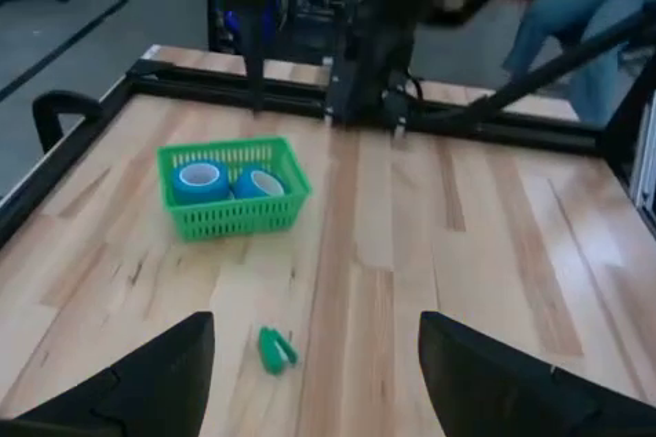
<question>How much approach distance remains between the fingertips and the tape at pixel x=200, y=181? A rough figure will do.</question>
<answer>39cm</answer>
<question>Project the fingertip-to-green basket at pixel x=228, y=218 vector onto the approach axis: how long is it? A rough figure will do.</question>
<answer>35cm</answer>
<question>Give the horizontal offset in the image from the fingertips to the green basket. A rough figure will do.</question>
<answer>Left 6cm</answer>
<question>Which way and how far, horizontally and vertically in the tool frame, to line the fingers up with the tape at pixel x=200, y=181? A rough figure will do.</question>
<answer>Left 10cm, down 4cm</answer>
